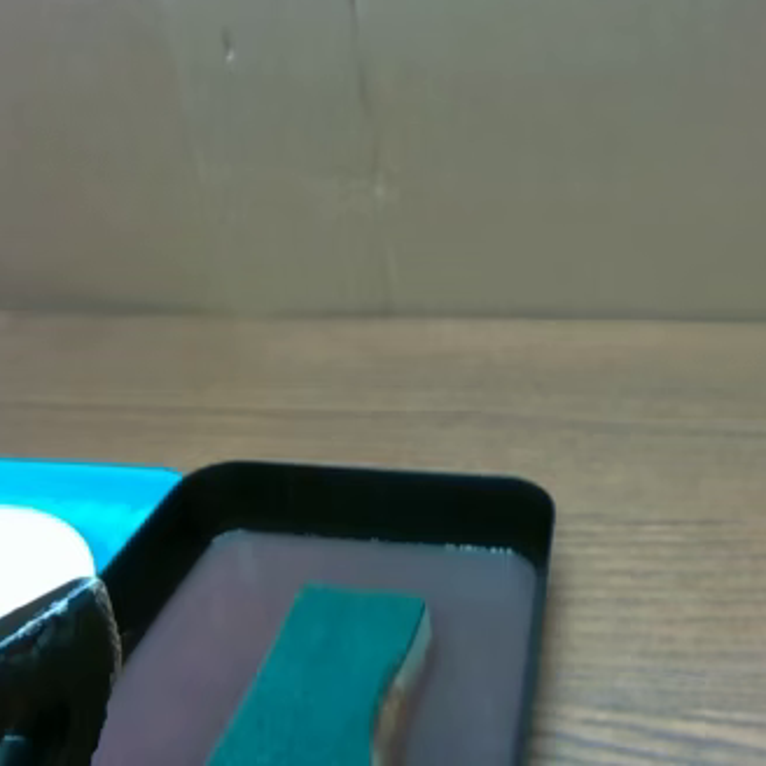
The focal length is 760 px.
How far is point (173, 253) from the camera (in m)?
0.662
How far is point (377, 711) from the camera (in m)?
0.260
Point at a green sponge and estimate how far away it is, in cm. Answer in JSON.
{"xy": [318, 715], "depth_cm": 25.7}
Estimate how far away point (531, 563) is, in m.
0.362
